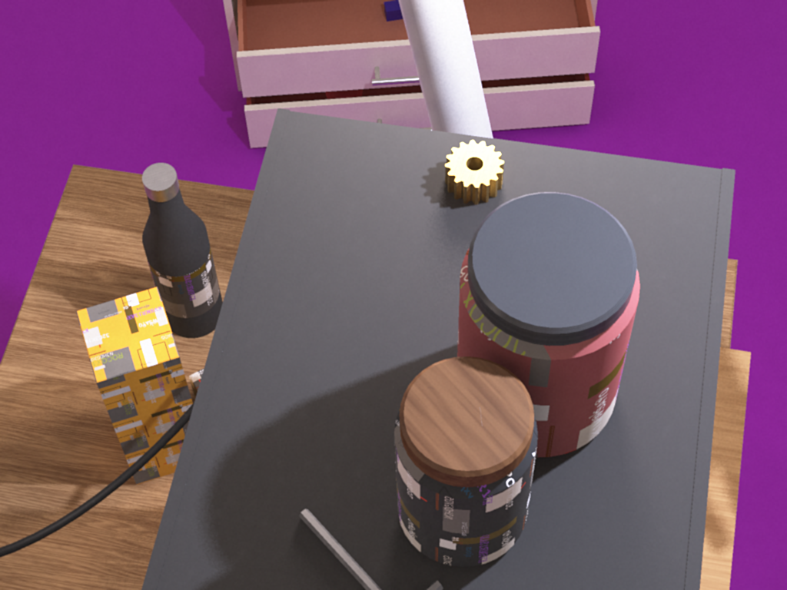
<question>Pixel (212, 284) further away than the jar at pixel (552, 309)?</question>
<answer>Yes.</answer>
<question>Which is nearer to us in this shot, the bottle at pixel (180, 256) or the gear at pixel (474, 172)?</question>
<answer>The gear.</answer>
<question>Which of these two is further from the camera: pixel (570, 299), the box at pixel (138, 376)?</question>
<answer>The box at pixel (138, 376).</answer>
<question>How much distance separates the camera from pixel (716, 443)?</question>
<answer>~1.44 metres.</answer>
<question>Note to self: check how much farther pixel (708, 535) is from the camera than pixel (426, 443).</question>
<answer>~0.71 metres.</answer>
